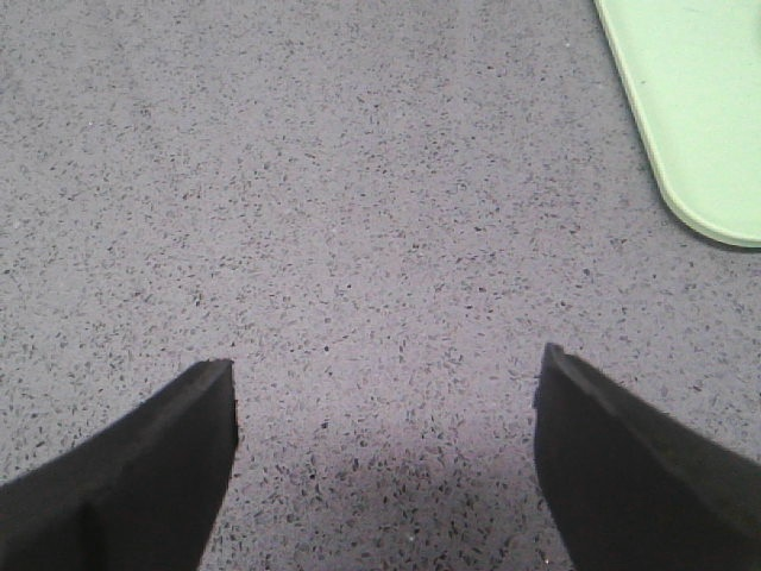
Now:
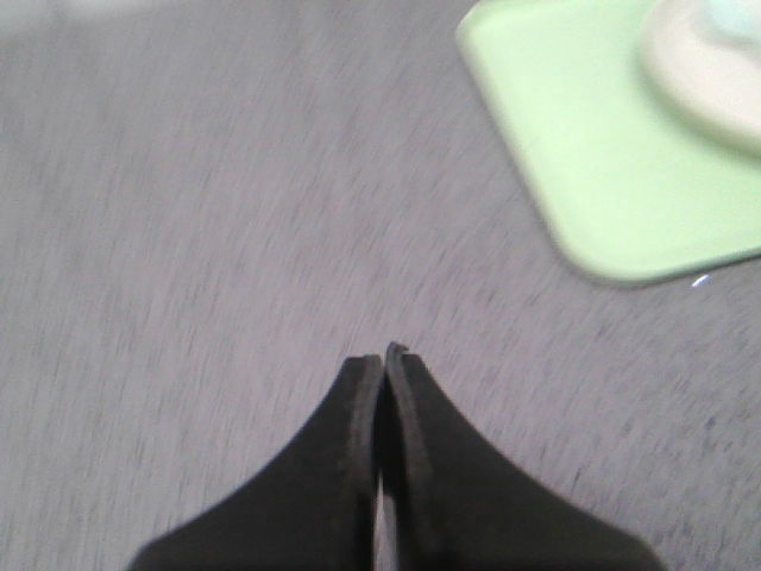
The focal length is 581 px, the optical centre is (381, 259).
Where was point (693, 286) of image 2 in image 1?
out of view
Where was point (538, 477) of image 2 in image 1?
hidden
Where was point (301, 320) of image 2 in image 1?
[369, 220]
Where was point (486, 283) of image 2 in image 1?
[571, 216]
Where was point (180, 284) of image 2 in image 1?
[248, 162]
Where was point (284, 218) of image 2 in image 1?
[364, 114]
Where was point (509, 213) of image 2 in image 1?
[606, 148]
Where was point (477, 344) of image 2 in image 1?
[552, 276]
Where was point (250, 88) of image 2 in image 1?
out of view
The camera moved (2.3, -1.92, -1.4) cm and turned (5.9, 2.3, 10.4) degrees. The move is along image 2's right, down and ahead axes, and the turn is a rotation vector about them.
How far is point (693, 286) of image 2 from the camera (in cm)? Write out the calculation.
In image 1: out of view, so can't triangulate
Depth by eye ≈ 28.2 cm
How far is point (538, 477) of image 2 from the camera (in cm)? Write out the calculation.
In image 1: hidden, so can't triangulate
Depth by eye ≈ 23.5 cm
